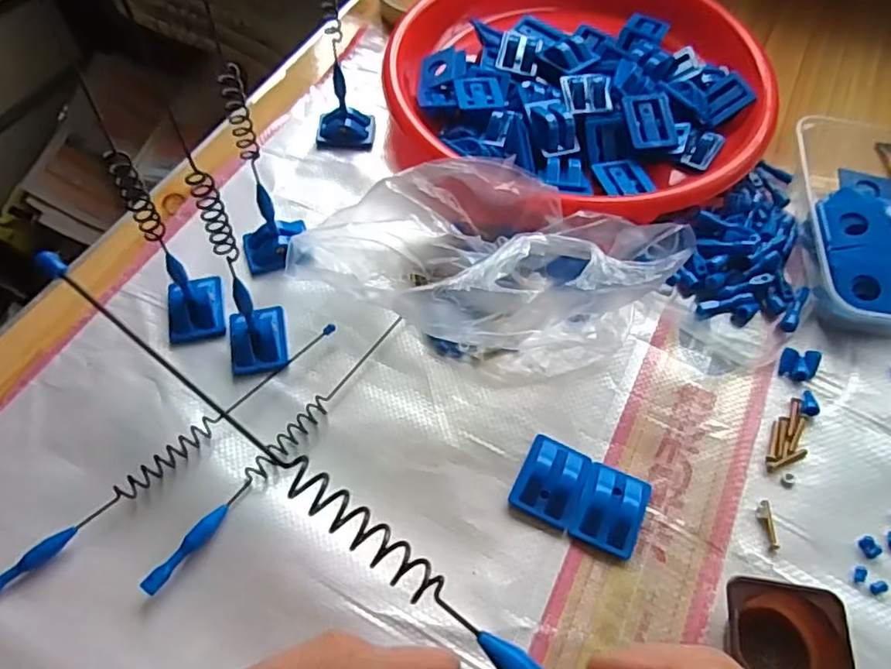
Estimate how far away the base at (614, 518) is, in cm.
33.0
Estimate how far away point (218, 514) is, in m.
0.345
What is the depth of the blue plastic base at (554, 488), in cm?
33.7
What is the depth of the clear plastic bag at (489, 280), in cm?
38.1
